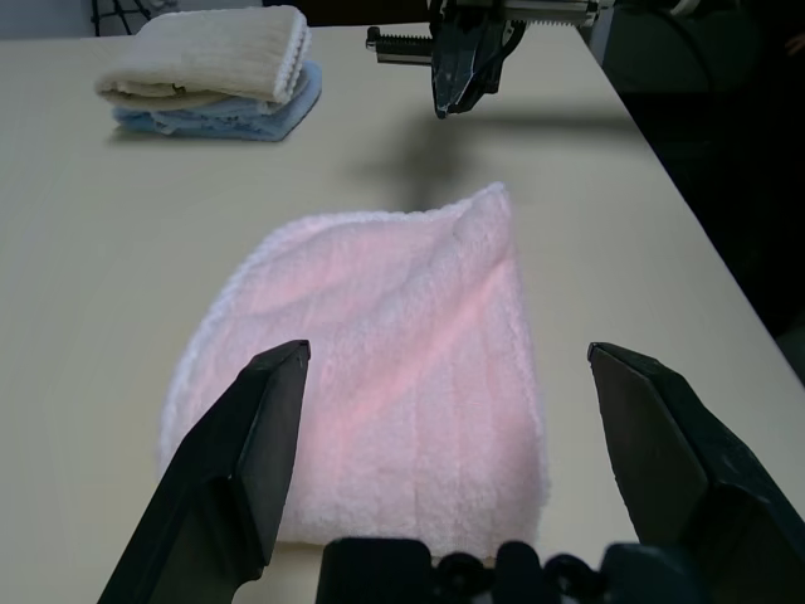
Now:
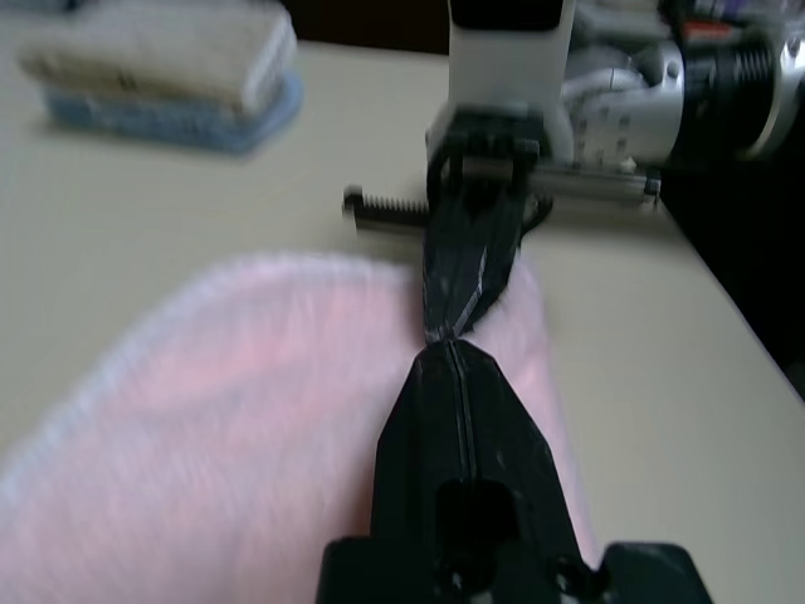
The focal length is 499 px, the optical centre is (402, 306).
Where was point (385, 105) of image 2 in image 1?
[396, 80]
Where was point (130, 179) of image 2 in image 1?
[194, 174]
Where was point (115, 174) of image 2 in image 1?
[182, 171]
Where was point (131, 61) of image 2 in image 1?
[183, 76]
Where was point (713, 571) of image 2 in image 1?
hidden
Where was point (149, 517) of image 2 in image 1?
hidden
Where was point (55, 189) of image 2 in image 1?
[140, 189]
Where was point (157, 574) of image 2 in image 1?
hidden
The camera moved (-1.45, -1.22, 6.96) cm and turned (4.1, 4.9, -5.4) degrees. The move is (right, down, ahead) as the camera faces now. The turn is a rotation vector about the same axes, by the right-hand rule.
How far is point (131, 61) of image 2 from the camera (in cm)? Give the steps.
Match in image 1: (183, 76)
Lens distortion: small
Corrected for the turn = (183, 76) rotated by (-4.1, -4.9, 5.4) degrees = (160, 88)
Shift in x = 160 − 131 = 29 px
Pixels from centre = 160 − 402 = -242 px
Depth = (focal length × move right − pixels from centre × move ahead) / shift = (499 × (-1.45) − (-242) × 6.96) / 29 = (-723.55 − (-1684.32)) / 29 = 960.77 / 29 = 33.1 cm
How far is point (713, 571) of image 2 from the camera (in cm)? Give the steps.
Match in image 1: hidden, so can't triangulate
Depth ≈ 15.8 cm
